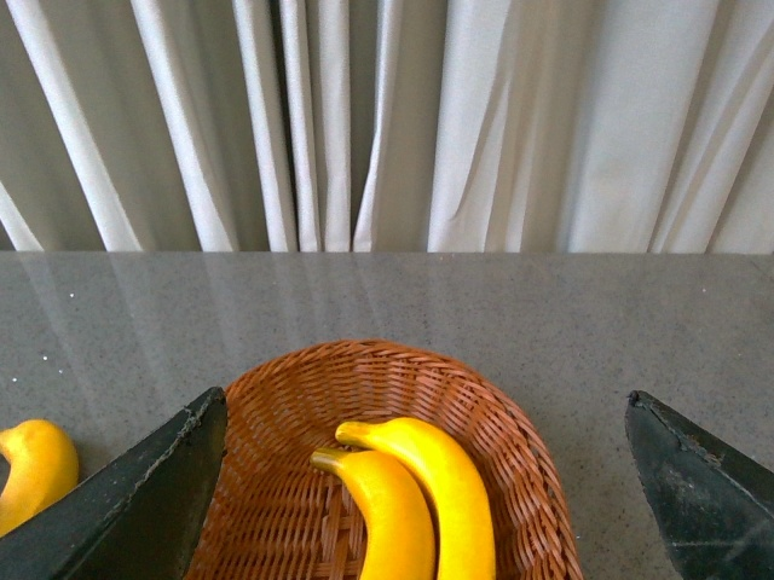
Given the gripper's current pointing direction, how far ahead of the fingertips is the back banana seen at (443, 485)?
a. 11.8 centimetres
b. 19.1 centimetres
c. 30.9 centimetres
a
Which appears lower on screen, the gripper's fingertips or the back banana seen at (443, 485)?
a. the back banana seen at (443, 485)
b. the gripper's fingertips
a
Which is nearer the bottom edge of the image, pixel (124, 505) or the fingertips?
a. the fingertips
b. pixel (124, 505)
b
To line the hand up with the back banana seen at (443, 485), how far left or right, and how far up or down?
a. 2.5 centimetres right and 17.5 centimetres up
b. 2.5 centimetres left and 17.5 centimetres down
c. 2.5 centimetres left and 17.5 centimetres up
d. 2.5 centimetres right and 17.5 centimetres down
d
